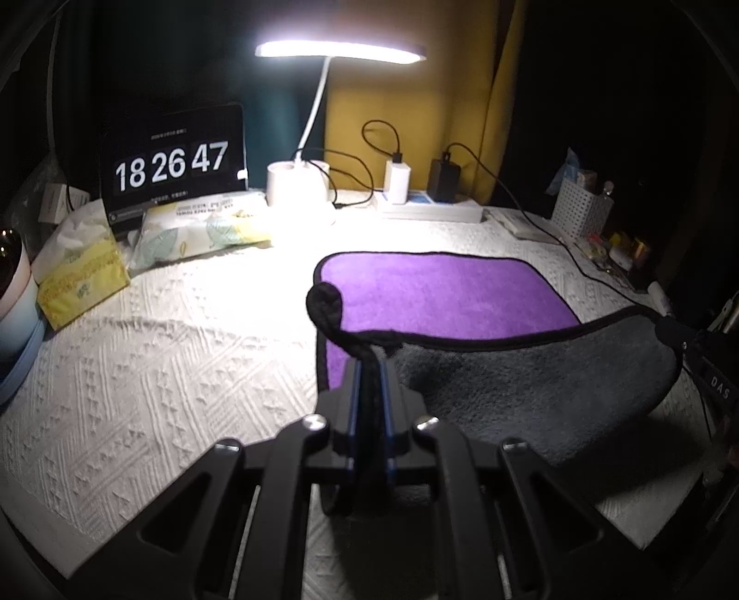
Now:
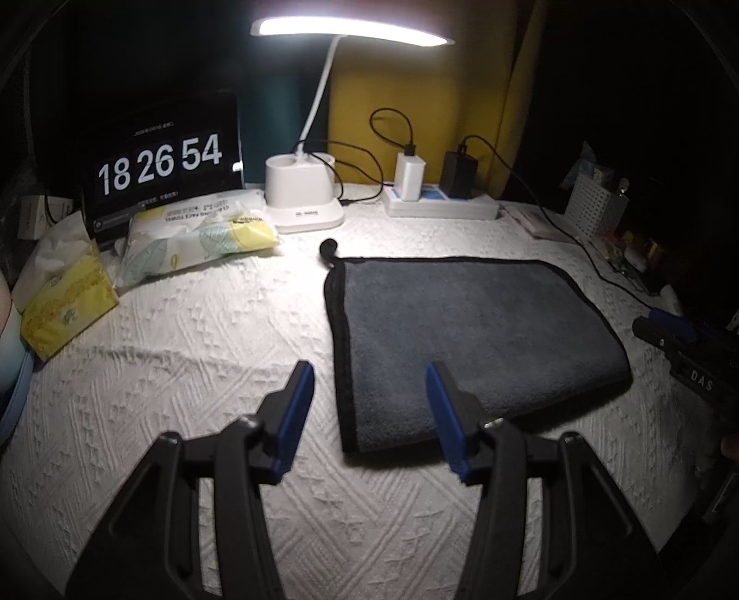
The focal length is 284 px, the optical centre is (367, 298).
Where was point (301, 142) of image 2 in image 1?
[299, 150]
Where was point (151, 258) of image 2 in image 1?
[162, 244]
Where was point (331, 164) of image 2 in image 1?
[326, 170]
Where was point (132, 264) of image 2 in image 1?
[145, 248]
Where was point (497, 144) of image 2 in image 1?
[481, 152]
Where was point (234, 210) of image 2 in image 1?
[238, 207]
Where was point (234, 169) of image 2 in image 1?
[239, 175]
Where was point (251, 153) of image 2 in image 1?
[254, 160]
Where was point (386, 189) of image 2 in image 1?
[376, 194]
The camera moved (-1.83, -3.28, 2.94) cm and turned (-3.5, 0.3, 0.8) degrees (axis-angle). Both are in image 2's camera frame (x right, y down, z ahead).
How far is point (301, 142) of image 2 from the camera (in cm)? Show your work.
Match in image 1: (299, 150)
Lens distortion: too large to triangulate
Depth by eye ≈ 32.4 cm
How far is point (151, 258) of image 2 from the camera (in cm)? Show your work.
Match in image 1: (162, 244)
Lens distortion: too large to triangulate
Depth by eye ≈ 21.7 cm
